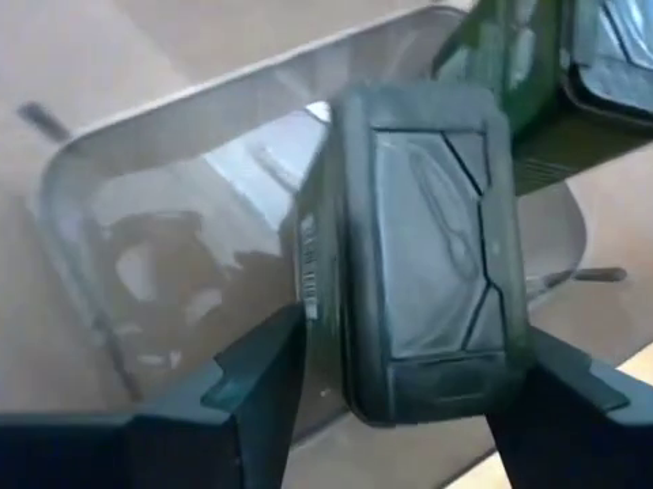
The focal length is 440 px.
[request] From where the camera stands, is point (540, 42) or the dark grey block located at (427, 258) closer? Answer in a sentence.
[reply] The nearer to the camera, of point (540, 42) and the dark grey block located at (427, 258), is the dark grey block located at (427, 258).
